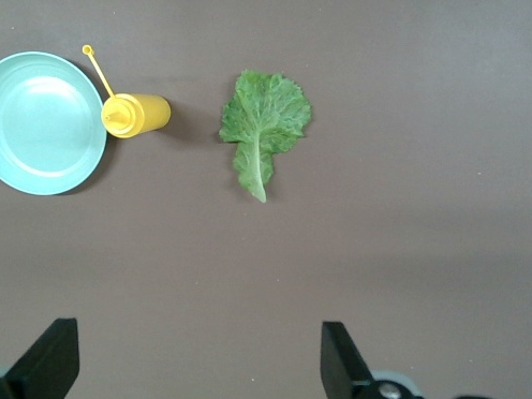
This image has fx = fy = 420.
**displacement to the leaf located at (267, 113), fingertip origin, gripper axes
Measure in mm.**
right by 63 mm, up by 103 mm, forward by 407 mm

